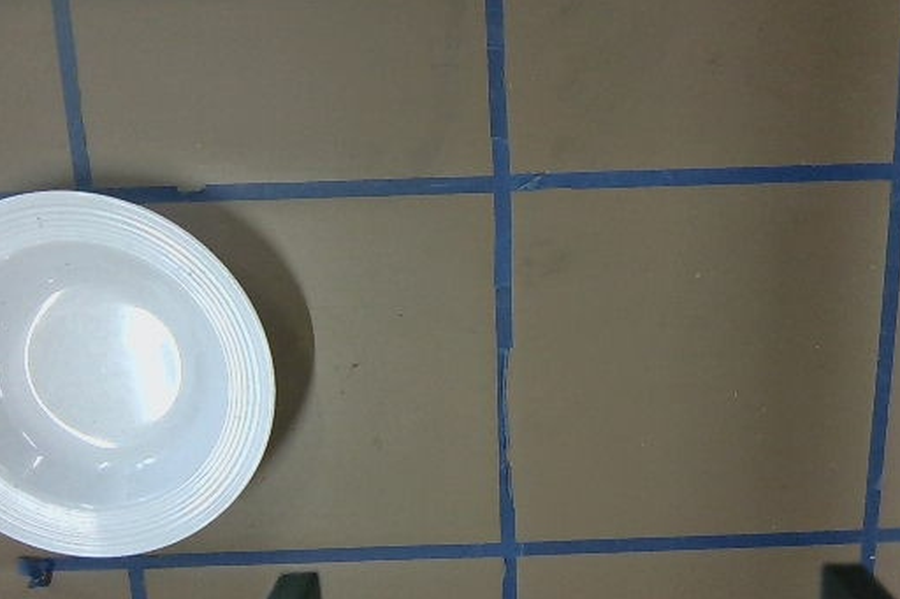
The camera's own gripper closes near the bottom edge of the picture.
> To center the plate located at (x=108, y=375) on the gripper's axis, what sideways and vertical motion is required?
The in-plane displacement from the gripper axis to the plate located at (x=108, y=375) amounts to 10.0 in to the left and 1.2 in down.
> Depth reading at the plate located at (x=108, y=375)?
I'd estimate 19.6 in.
